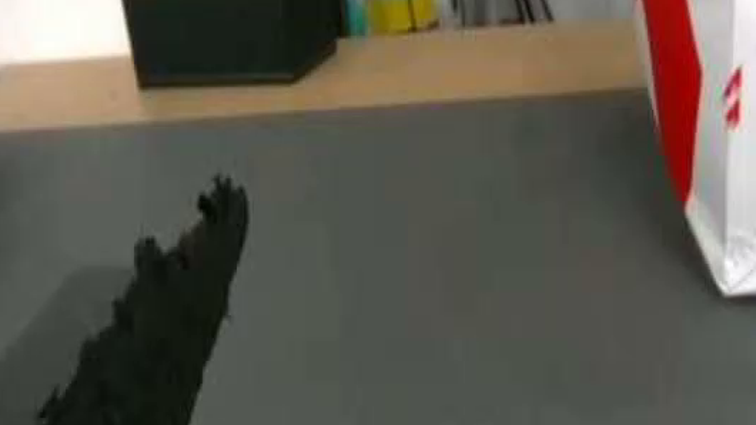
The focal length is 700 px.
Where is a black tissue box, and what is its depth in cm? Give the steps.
Position in the image: (227, 24)
Edge pixels: (128, 32), (338, 13)
Size in the image = √((338 - 128)² + (32 - 13)²) = 211 px
Real size ≈ 23.5 cm
Distance from the camera = focal length × real size / size in the image = 700 × 23.5 / 211 = 78.0 cm
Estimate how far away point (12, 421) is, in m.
0.074
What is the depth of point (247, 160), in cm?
58.5
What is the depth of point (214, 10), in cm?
75.7
